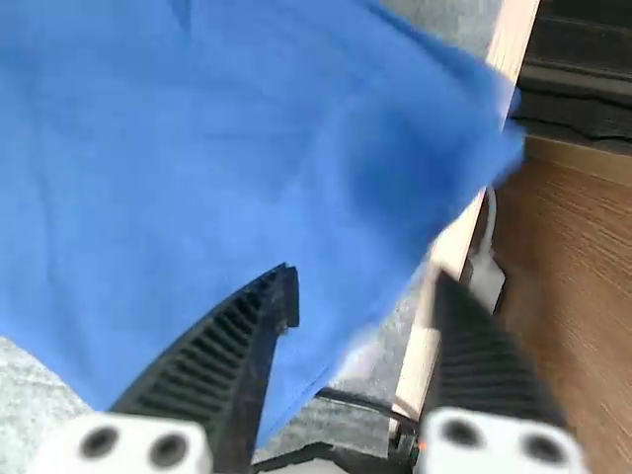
In this image, the depth of the blue shirt at column 198, row 178 is roughly 174 millimeters.
Point column 20, row 110 has a depth from the camera of 172 millimeters.
From where the picture was taken, point column 383, row 288 is about 180 millimeters away.
The camera sees point column 365, row 403 at a depth of 203 millimeters.
